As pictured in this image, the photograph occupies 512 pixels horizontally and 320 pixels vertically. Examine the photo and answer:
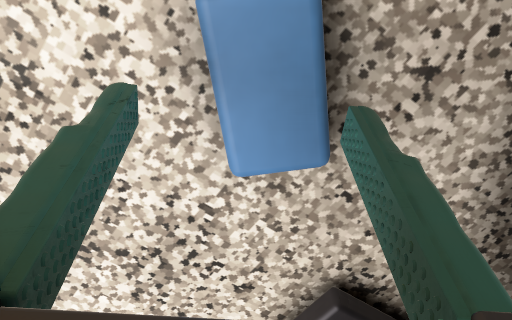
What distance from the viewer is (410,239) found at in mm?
104

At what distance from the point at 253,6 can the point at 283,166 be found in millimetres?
75

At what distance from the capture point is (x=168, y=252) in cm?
26.0

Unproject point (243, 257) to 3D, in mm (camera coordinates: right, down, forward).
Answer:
(-8, 61, 263)

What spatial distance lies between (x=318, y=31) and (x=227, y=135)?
60 mm

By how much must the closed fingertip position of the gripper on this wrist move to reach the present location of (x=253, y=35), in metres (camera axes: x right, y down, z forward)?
(0.004, -0.032, 0.002)

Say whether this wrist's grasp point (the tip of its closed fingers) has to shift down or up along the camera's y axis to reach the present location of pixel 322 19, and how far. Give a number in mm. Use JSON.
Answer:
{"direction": "up", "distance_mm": 39}

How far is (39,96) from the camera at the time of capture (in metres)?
0.205

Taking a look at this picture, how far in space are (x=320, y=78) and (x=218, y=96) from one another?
1.75 inches

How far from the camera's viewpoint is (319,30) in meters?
0.171

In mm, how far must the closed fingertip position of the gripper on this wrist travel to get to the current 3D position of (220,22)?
37

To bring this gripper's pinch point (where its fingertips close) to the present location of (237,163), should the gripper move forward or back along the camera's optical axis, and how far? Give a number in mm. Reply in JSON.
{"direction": "forward", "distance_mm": 34}

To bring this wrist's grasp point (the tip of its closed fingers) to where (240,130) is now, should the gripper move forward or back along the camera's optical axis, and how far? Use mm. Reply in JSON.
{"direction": "forward", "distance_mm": 25}

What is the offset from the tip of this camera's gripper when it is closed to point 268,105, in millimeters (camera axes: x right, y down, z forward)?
(11, -6, 19)

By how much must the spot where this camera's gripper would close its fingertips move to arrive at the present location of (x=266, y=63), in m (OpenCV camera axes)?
(0.009, -0.022, 0.009)

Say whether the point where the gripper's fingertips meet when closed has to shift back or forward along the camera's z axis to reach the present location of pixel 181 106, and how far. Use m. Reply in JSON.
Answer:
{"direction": "forward", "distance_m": 0.042}

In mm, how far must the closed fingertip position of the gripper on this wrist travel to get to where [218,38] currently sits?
32

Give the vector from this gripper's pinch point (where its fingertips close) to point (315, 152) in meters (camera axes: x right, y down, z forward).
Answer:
(0.033, 0.014, 0.032)

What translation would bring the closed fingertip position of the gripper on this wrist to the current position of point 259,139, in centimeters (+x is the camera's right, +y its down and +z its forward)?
(0.7, 0.9, 2.7)

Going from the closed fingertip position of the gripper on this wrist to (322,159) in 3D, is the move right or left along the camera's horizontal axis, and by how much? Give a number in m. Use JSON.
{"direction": "right", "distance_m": 0.037}
